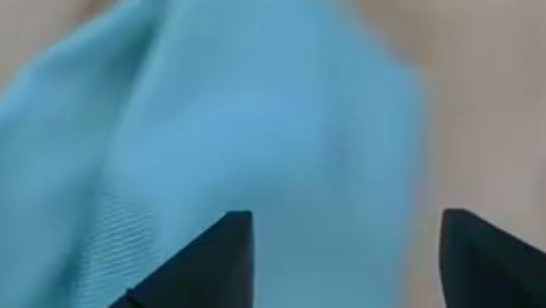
**Question:** Where along the depth axis is the cloth near 227,104, counting from the camera in centimeters?
**Answer:** 17.1 cm

**Question:** Quick one: depth of the spot at pixel 334,112 in centimeters?
**Answer:** 19.2 cm

**Question:** Can you measure the cloth near 227,104 to the spot at pixel 342,39 in centimeters?
**Answer:** 5.4 cm

**Question:** For this image, determine the depth of the spot at pixel 87,130. [centimeters]
**Answer:** 16.9 cm

